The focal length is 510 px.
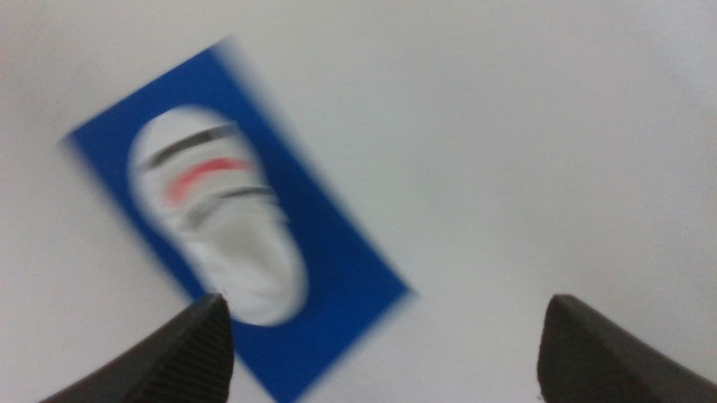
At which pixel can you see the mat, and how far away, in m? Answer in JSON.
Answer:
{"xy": [336, 284], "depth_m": 0.290}

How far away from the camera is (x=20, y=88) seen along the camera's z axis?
0.271 m

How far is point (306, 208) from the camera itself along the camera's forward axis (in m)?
0.296

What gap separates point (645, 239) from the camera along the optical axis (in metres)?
0.349

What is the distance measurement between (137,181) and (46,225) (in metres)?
0.050

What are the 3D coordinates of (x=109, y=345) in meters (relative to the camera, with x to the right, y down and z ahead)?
(-0.124, 0.073, 0.262)

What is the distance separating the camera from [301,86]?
31.0cm

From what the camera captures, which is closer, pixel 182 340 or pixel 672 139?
pixel 182 340

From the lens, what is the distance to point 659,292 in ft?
1.122

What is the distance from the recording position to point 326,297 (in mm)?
288

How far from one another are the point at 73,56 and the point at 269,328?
18.5cm

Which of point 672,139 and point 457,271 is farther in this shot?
point 672,139

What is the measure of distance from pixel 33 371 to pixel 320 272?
0.153 metres

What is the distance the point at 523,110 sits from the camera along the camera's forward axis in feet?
1.134

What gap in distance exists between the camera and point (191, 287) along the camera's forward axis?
272 mm

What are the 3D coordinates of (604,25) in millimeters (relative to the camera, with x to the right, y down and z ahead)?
(187, -132, 374)

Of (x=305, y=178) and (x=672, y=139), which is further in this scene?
(x=672, y=139)
